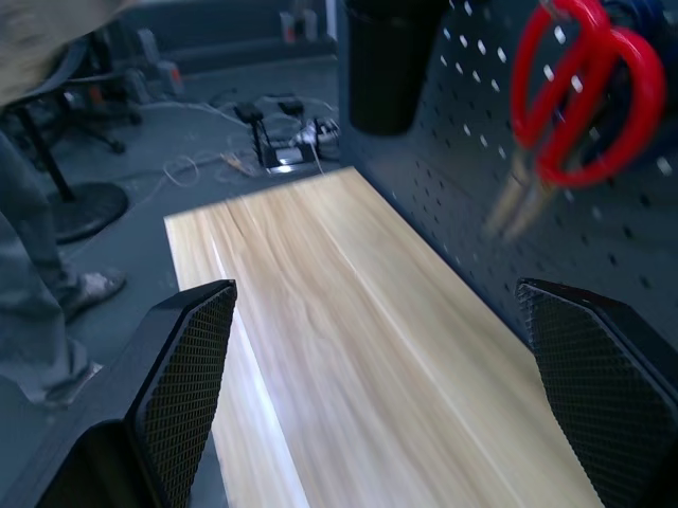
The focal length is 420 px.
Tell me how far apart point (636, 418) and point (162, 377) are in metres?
0.07

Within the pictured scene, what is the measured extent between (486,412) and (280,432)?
0.567 feet

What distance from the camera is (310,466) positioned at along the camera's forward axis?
324mm

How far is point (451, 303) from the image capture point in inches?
17.34

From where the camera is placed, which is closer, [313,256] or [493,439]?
[493,439]

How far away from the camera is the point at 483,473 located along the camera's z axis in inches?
12.25

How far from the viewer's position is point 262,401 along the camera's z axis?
1.204ft

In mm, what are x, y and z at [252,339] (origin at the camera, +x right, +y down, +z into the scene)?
(-81, 87, 420)

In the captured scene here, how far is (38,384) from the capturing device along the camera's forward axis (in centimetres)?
96.1

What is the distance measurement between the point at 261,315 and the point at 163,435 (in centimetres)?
38.3

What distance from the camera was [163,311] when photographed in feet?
0.26

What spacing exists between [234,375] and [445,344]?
0.20 m

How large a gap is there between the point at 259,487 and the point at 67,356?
35.59 inches

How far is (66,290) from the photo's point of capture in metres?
1.25

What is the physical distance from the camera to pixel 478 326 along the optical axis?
0.41 meters

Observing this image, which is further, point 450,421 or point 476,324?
point 476,324

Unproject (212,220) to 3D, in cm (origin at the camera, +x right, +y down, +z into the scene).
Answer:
(-16.8, -4.4, 58.2)

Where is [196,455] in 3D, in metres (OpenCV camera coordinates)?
(-0.025, 0.038, 0.077)

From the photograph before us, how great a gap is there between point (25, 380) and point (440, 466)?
3.333 feet

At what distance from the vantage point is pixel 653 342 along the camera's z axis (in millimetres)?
68

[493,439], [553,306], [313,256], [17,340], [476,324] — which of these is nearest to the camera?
[553,306]

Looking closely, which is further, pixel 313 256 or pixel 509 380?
pixel 313 256

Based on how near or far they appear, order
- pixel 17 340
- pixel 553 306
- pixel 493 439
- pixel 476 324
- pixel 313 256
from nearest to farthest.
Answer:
pixel 553 306, pixel 493 439, pixel 476 324, pixel 313 256, pixel 17 340
